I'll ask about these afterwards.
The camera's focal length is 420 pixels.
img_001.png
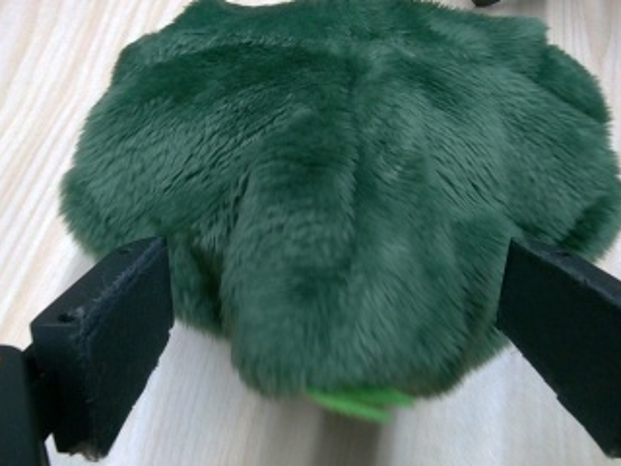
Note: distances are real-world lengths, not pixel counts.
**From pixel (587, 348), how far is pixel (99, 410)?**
83mm.

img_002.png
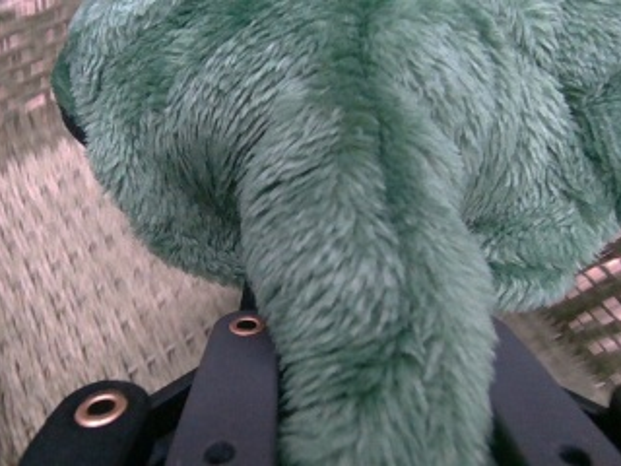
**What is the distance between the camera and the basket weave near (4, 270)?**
228mm.

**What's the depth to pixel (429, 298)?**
63mm.

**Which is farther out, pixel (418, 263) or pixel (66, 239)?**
Pixel (66, 239).

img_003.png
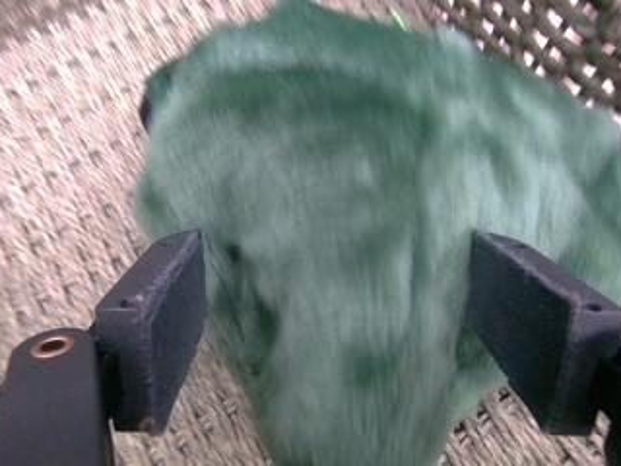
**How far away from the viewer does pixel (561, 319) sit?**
71mm.

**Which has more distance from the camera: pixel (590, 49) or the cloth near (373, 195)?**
Pixel (590, 49).

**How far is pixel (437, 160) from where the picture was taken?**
122mm.

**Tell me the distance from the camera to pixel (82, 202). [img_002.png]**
246mm.

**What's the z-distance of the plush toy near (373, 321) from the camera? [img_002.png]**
62mm.

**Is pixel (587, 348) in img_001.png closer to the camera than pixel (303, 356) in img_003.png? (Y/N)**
Y.

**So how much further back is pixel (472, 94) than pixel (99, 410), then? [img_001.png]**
58mm.

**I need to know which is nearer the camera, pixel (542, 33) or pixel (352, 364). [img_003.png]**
Pixel (352, 364).

